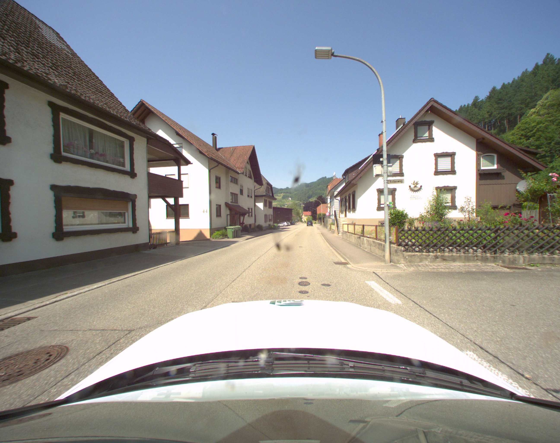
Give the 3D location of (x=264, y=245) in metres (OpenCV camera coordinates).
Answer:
(-1.29, 1.64, 13.83)

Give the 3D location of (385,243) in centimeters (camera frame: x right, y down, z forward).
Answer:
(345, 78, 713)

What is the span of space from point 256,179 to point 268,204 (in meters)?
11.2

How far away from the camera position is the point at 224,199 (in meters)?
22.6

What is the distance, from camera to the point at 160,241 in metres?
11.7

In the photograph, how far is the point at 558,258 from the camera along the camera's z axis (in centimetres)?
556

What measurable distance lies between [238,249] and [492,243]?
10.3 metres

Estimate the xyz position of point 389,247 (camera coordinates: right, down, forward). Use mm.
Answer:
(3731, 964, 7388)

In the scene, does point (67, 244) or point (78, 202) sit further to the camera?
point (78, 202)

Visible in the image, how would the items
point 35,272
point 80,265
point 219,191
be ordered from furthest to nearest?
point 219,191
point 80,265
point 35,272

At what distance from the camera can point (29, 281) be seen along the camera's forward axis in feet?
17.9

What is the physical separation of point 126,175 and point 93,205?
1.97 metres

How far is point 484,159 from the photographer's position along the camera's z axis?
1513cm

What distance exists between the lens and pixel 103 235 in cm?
846

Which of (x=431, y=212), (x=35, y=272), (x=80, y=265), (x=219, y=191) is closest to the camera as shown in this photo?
(x=35, y=272)

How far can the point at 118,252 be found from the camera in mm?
9083

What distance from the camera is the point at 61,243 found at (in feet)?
23.1

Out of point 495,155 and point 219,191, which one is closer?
point 495,155

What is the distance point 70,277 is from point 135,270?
4.97 ft

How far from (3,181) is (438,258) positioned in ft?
42.1

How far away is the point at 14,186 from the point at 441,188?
21448 millimetres

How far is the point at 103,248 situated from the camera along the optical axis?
8.43 meters

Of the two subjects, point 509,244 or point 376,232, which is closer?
point 509,244
